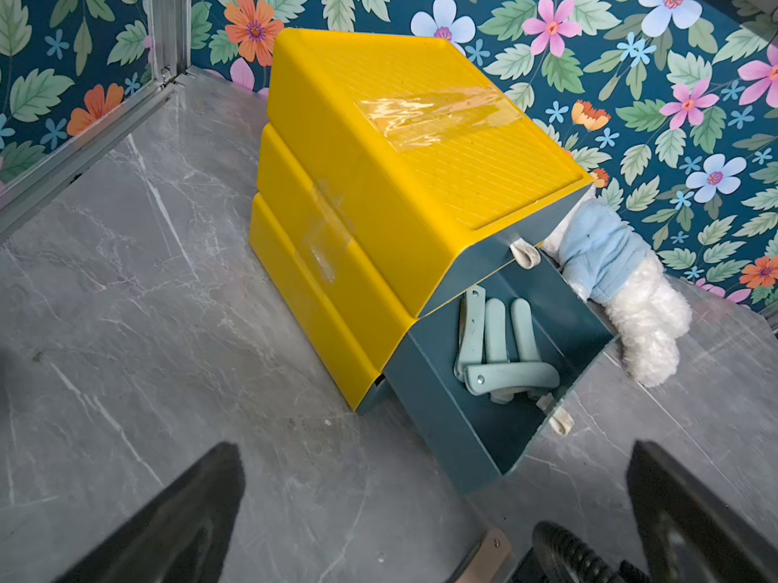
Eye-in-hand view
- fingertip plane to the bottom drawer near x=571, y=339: 249mm.
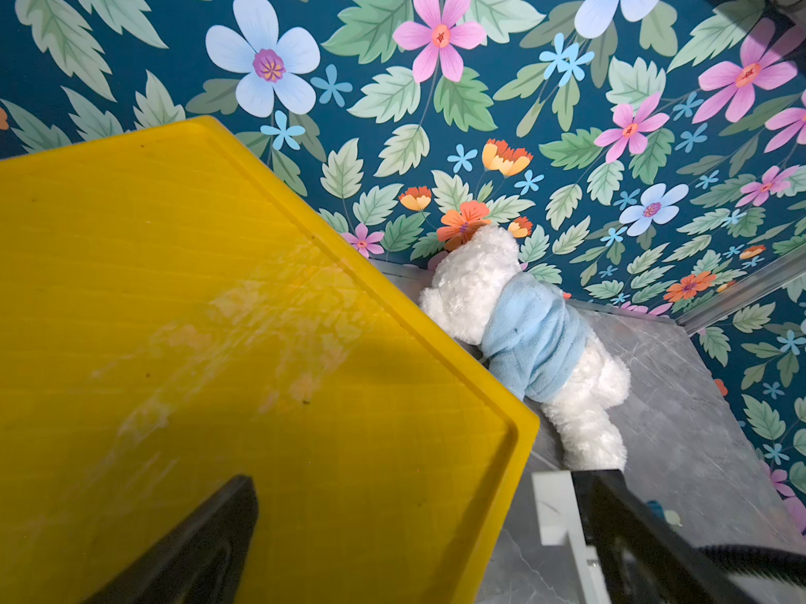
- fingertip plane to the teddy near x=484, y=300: 274mm.
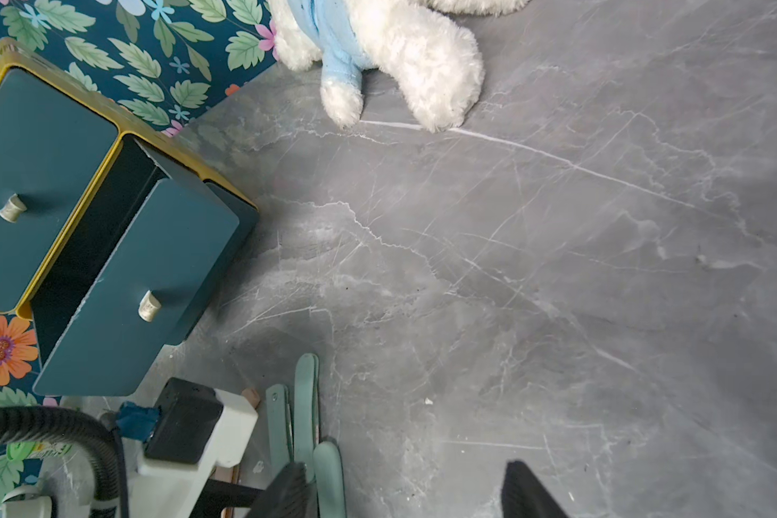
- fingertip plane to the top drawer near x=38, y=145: 226mm.
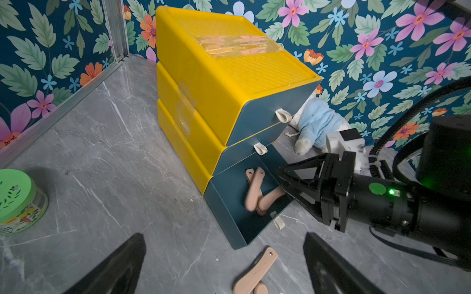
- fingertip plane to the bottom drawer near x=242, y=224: 161mm.
